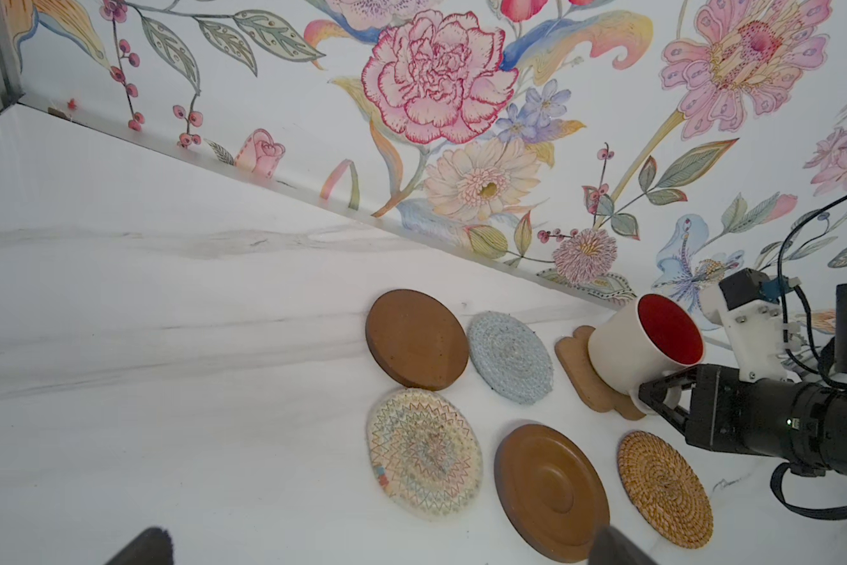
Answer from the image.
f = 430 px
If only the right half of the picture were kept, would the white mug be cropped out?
No.
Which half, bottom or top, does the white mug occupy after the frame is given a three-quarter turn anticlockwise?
Bottom.
